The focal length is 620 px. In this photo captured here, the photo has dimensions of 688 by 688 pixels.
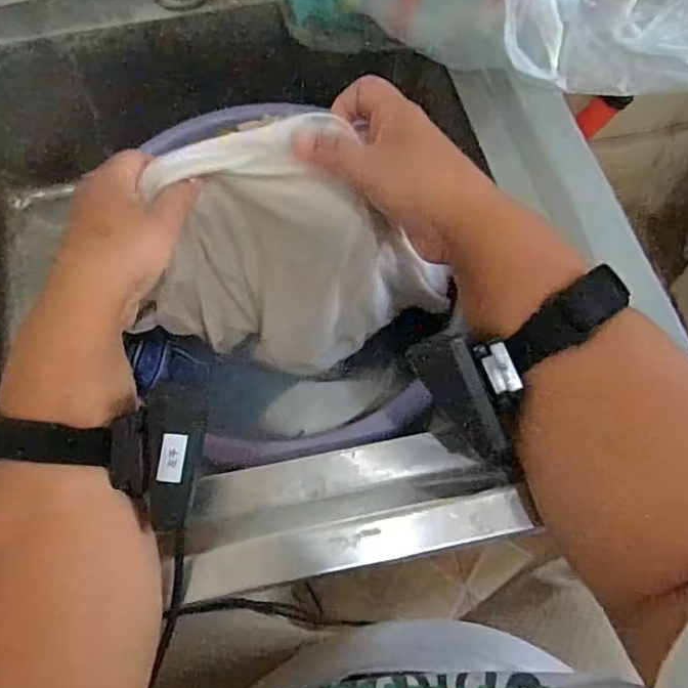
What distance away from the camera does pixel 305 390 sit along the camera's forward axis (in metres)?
0.499

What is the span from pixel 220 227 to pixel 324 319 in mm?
104

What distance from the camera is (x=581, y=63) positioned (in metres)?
0.492

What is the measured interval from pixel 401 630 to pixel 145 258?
339 mm

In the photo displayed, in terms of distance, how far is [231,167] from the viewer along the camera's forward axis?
0.375 m

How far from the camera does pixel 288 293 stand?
451mm

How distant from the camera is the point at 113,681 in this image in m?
0.282

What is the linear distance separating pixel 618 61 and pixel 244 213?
0.313 meters

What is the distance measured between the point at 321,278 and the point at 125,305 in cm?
14.7

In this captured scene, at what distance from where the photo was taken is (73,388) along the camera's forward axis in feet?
0.965

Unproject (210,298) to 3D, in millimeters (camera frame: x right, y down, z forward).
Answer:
(-103, -36, 452)

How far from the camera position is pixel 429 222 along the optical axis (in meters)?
0.348

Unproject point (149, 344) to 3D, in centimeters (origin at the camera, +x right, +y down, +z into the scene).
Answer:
(-16.0, -0.1, 48.7)

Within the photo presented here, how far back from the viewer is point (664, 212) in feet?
3.996

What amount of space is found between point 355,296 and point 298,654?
260 millimetres

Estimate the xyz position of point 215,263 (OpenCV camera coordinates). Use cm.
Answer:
(-9.6, -6.0, 43.8)

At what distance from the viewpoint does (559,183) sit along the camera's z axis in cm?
45.5
